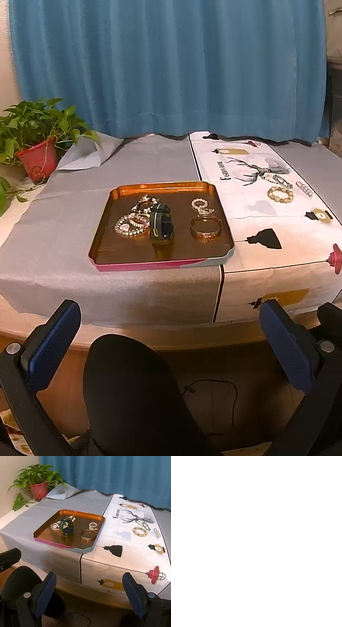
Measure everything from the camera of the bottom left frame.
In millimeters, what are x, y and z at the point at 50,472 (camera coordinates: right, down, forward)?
(-251, -485, 618)

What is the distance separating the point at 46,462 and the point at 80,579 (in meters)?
1.015

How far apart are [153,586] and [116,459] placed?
2.688ft

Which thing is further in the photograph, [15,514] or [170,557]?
[15,514]

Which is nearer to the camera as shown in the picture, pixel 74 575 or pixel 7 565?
pixel 7 565

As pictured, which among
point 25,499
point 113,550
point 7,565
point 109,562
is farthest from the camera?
point 25,499

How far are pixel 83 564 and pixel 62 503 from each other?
50.3 cm

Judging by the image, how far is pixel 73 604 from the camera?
2.199 feet

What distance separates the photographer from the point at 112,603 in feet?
1.897

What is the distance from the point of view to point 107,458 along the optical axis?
1.946ft

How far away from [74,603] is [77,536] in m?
0.534

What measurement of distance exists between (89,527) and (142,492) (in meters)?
0.535

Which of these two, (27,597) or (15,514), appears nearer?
(27,597)

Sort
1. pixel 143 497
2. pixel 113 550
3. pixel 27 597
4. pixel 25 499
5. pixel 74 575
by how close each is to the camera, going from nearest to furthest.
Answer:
pixel 27 597 < pixel 113 550 < pixel 74 575 < pixel 143 497 < pixel 25 499

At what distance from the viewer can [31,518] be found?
0.543 meters

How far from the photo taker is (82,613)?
61.9 cm

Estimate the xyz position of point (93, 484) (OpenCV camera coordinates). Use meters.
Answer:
(0.062, -0.484, 0.815)

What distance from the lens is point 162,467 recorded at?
1.459 feet

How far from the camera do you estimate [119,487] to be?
0.754 metres

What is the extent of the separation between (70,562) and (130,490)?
667 millimetres

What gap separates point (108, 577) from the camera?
333 mm

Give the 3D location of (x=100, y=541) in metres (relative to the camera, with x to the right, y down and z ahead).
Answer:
(0.054, -0.001, 0.389)

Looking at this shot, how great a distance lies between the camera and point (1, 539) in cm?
50.7
